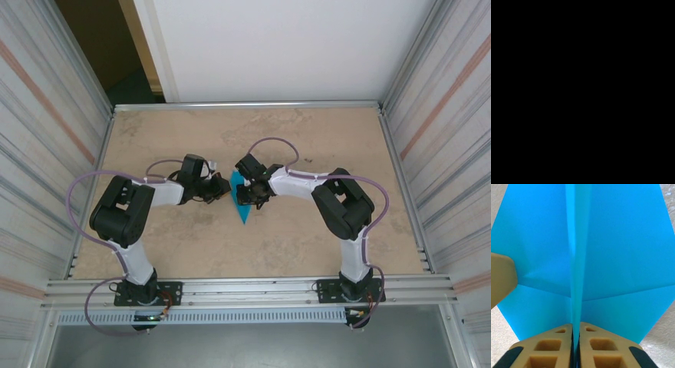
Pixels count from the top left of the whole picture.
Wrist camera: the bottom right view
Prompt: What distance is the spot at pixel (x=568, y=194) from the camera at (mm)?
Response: 81 mm

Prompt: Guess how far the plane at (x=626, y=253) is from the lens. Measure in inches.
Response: 3.2 in

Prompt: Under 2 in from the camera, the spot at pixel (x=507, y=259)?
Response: nope

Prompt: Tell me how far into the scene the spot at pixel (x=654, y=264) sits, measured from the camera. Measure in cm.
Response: 8.0 cm

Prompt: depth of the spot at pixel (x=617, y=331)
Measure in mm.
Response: 90 mm

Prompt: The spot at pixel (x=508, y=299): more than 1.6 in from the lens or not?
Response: yep

